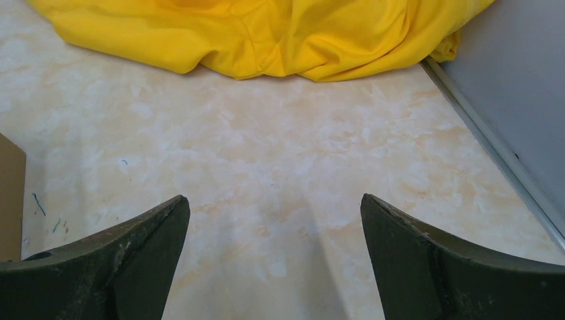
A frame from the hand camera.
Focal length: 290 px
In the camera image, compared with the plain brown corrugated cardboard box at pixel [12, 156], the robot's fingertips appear lower.
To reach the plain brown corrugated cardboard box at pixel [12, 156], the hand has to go left.
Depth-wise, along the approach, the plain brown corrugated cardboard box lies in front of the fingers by 7 centimeters.
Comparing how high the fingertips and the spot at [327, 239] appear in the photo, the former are higher.
